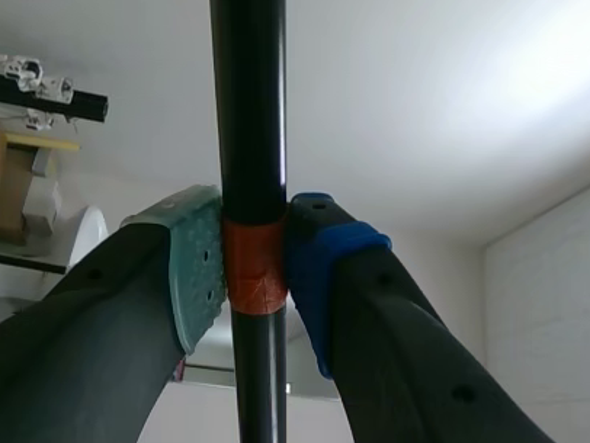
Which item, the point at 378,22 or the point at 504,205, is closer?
the point at 378,22

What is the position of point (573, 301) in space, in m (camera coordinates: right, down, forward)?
(1.055, 0.303, 2.134)

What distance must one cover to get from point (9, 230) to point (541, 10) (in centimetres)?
202.3

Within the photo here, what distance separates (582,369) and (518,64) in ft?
3.749

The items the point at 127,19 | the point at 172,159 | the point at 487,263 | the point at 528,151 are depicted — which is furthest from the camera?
the point at 487,263

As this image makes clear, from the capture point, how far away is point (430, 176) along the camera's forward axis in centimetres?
226.1

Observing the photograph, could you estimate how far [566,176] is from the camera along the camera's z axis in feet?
6.996

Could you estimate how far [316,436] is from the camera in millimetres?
2495

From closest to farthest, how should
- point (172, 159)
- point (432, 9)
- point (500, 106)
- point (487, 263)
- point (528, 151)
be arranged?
point (432, 9)
point (500, 106)
point (528, 151)
point (172, 159)
point (487, 263)

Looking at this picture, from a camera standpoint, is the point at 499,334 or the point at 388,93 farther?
the point at 499,334

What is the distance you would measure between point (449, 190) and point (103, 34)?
146.3 cm

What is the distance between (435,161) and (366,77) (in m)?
0.570

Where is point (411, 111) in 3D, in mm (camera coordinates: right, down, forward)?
(387, -367, 1863)

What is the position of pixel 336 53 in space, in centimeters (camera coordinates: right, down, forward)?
(12.1, -49.3, 163.9)

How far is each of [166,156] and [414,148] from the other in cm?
100.6

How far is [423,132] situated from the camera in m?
1.979

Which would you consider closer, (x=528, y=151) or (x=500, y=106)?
(x=500, y=106)

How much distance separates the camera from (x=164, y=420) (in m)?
2.359

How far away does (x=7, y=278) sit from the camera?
6.770 ft

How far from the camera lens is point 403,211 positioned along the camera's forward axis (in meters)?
2.595

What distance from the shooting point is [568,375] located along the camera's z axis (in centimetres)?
209.4

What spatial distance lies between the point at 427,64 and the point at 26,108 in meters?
1.210

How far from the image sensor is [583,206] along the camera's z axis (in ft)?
7.165
